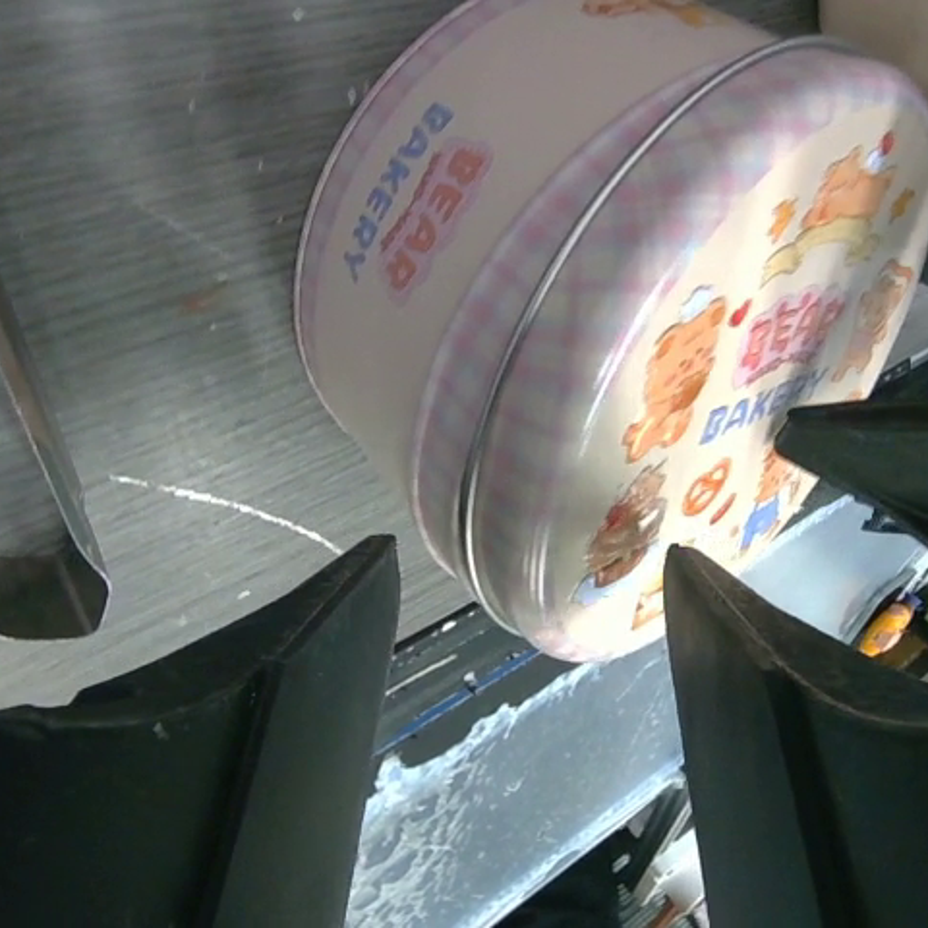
Determine the axial distance between the fingertips and the round tin at pixel (x=609, y=232).
=> around 0.013 m
Does aligning the hand with the round tin at pixel (x=609, y=232) involve moving right? Reply YES or NO.
=> YES
